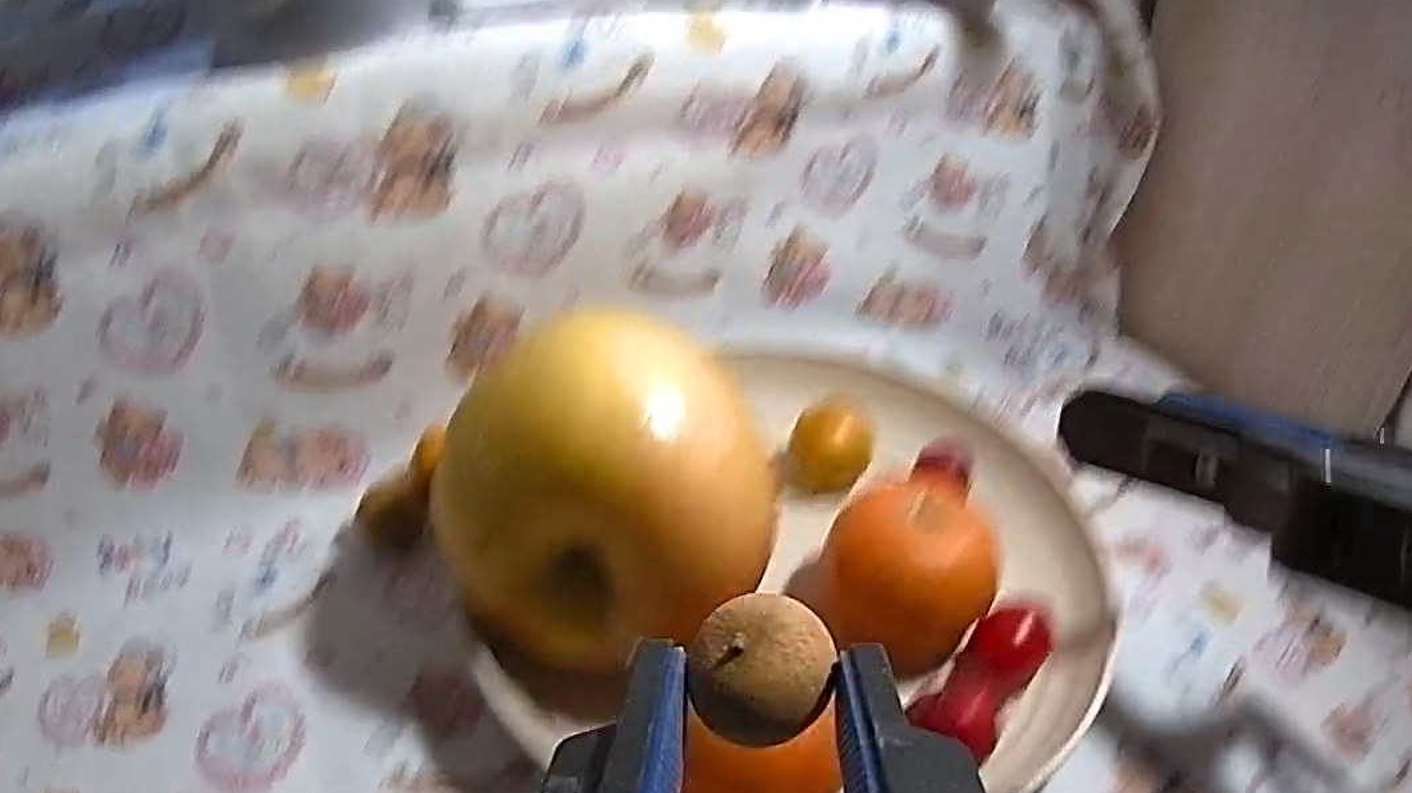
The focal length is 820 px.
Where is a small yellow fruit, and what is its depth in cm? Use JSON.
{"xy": [830, 445], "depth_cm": 27.4}
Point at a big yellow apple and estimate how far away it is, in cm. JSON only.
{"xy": [603, 485], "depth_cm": 17.5}
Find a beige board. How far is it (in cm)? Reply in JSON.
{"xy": [1356, 5], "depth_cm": 25.2}
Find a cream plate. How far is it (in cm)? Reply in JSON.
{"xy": [1070, 552], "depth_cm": 25.3}
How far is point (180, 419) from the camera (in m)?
0.22
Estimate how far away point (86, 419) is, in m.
0.20
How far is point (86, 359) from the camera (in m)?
0.19
